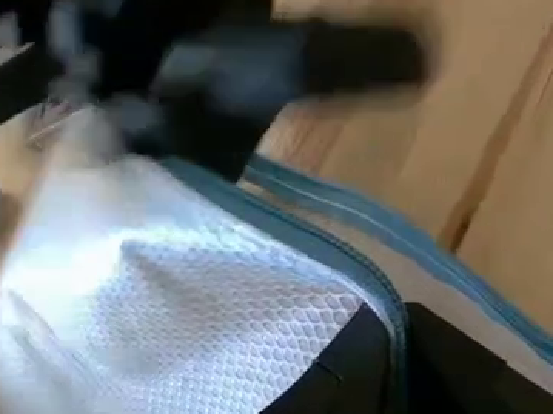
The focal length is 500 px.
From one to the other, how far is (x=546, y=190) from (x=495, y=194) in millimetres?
21

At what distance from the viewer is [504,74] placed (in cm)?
23.5

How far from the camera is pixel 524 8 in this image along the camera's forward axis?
248mm

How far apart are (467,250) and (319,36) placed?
0.128 metres

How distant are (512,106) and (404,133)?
0.053 m

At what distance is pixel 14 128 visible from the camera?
0.469m

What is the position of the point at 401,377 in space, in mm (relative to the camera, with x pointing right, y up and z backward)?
(22, -31, -86)

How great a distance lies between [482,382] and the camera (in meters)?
0.064

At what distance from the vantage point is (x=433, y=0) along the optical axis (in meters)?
0.284

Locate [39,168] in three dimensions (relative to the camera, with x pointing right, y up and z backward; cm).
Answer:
(-18.1, 2.9, -41.6)

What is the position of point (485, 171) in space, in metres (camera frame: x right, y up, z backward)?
(0.095, 0.016, -0.216)

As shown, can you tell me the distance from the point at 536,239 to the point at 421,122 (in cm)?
8.7

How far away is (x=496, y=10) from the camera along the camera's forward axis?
25.7 centimetres

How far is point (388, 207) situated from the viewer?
23.4 centimetres

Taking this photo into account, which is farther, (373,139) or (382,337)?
(373,139)

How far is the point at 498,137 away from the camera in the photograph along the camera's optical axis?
22.1 cm

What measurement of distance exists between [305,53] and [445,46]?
177mm

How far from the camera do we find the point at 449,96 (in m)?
0.247
